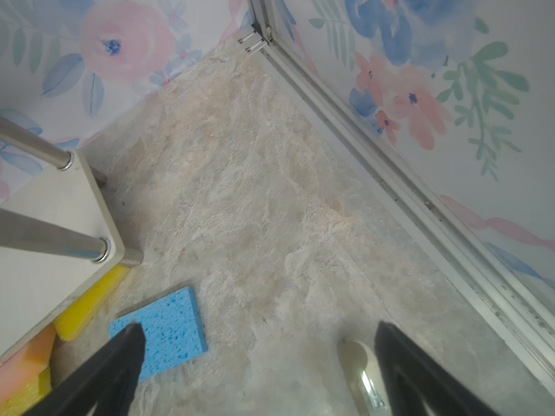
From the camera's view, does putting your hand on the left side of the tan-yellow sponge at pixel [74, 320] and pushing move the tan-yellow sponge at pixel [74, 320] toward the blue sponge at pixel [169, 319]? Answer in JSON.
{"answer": "yes"}
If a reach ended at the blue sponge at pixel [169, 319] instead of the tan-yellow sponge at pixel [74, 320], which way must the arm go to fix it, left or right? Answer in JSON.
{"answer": "left"}
